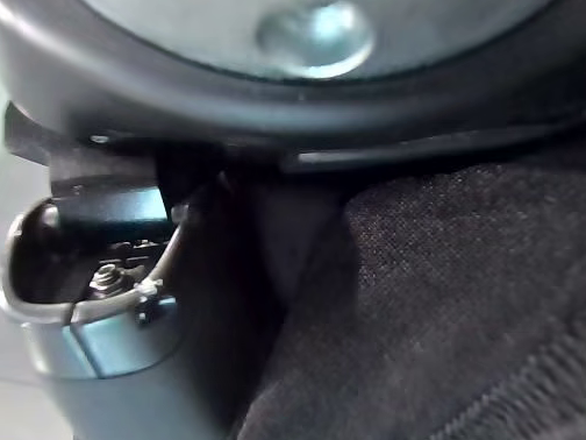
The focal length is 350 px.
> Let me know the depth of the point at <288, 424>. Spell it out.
Three inches.
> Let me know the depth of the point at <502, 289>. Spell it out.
Three inches.
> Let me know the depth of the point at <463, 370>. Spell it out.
Three inches.
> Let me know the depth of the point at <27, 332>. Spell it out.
Three inches.
